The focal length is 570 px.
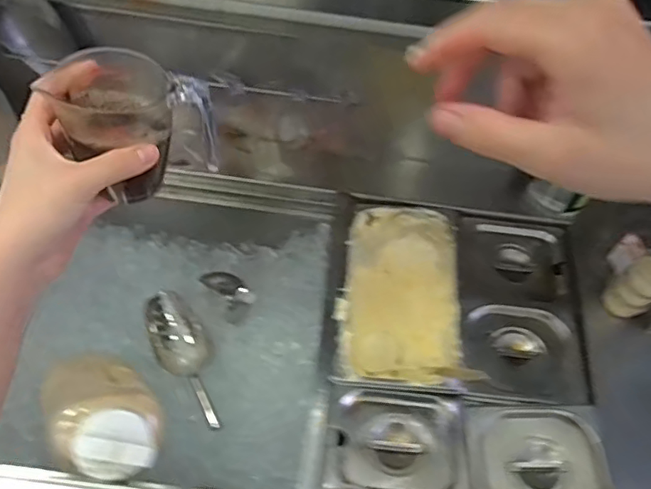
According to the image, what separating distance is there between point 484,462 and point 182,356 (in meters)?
0.50

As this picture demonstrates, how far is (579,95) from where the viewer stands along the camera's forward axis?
23.5 centimetres

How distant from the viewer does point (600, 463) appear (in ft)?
2.28

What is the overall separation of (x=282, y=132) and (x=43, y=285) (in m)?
0.59

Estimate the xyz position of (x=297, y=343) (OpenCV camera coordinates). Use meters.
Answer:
(-0.044, 0.160, 0.891)

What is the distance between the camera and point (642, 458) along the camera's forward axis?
731mm

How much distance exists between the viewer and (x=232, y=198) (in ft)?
3.08

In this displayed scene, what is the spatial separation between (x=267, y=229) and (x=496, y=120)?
0.79 meters

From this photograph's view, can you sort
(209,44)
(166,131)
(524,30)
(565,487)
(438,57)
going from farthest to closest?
1. (209,44)
2. (565,487)
3. (166,131)
4. (438,57)
5. (524,30)

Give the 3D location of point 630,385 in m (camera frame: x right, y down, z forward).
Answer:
(0.425, 0.198, 0.778)

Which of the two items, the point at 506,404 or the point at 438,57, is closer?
the point at 438,57

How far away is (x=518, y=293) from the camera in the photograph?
0.87 m

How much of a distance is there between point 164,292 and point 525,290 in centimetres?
59.2

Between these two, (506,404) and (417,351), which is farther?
(417,351)

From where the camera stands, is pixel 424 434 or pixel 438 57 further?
pixel 424 434

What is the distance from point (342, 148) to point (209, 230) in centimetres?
30.3

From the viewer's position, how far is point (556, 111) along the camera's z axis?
247 mm

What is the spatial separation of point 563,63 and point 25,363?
35.37 inches

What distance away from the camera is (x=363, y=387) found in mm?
725

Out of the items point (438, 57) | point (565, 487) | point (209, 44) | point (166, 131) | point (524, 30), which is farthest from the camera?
point (209, 44)

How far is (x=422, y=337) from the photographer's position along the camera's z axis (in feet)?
2.95

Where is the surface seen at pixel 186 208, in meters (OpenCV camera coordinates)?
(-0.252, -0.061, 1.043)

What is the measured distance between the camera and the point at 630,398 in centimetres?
77.2
